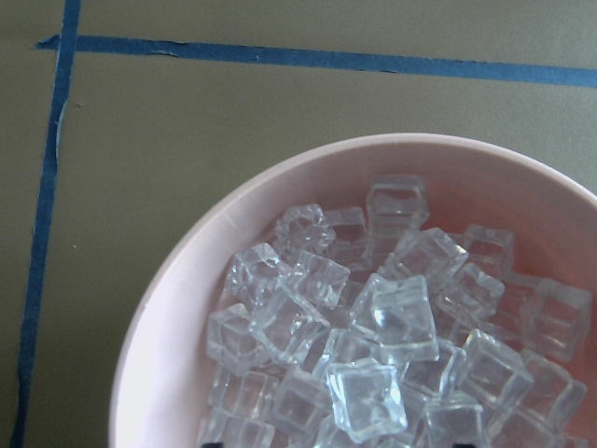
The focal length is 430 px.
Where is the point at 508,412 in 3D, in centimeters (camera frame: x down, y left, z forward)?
(7.8, -8.6, 17.7)

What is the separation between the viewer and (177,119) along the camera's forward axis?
253mm

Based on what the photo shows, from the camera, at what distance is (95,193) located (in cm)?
25.2

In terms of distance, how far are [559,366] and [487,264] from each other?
0.165 feet

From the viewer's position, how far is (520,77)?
0.246 metres

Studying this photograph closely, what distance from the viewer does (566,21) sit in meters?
0.246

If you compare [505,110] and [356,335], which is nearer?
[356,335]

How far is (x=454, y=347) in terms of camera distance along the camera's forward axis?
180 millimetres

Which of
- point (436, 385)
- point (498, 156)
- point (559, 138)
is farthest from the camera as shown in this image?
point (559, 138)

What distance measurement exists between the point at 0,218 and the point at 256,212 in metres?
0.180

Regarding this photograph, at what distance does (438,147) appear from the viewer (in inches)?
5.93

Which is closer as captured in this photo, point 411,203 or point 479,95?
point 411,203

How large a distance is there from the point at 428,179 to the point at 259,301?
8.9 centimetres

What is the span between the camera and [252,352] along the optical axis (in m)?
0.192

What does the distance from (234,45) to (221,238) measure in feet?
0.465

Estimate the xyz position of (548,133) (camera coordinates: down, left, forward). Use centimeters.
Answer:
(-5.0, -14.1, 24.3)

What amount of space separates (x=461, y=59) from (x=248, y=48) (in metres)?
0.123

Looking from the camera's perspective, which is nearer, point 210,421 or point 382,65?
point 210,421

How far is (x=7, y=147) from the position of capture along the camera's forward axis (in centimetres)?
25.6

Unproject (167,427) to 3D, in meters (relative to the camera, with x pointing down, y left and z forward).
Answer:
(0.083, 0.054, 0.174)

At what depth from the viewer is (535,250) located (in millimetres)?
185

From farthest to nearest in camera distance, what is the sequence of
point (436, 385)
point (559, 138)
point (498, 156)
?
1. point (559, 138)
2. point (436, 385)
3. point (498, 156)

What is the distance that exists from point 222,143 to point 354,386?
0.500 ft
